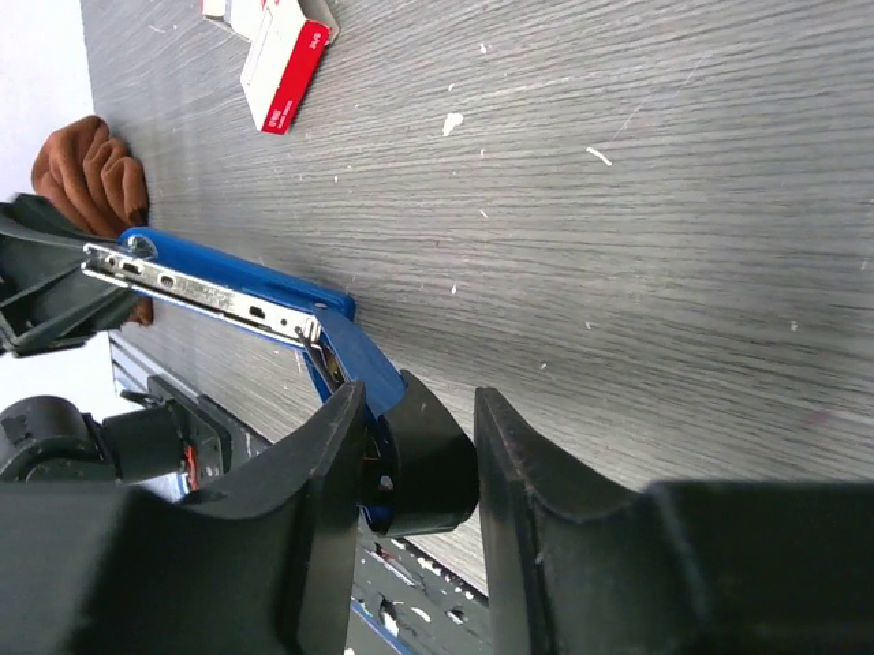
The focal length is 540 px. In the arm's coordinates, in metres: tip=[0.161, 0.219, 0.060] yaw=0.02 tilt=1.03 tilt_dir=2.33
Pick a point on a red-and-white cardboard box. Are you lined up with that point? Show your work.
Red-and-white cardboard box: pixel (295, 30)
Where the gripper would land, going straight down: (421, 397)
Gap right in the picture ≈ -0.124 m
Gap up in the picture ≈ 0.134 m
Picture right, in the arm's axes = (cos(yaw), sin(yaw)) = (cos(0.02), sin(0.02)) = (1.000, 0.020)
Picture up, in the arm's axes = (-sin(yaw), cos(yaw)) = (-0.020, 1.000)
Move = gap right × picture right + gap up × picture up = -0.124 × (1.000, 0.020) + 0.134 × (-0.020, 1.000) = (-0.127, 0.132) m
New position = tip + move = (0.161, 0.219) + (-0.127, 0.132) = (0.034, 0.351) m
Length of the move = √((-0.127)² + 0.132²) = 0.183 m
Lined up (within 0.02 m)? 0.183 ≥ 0.02, so no
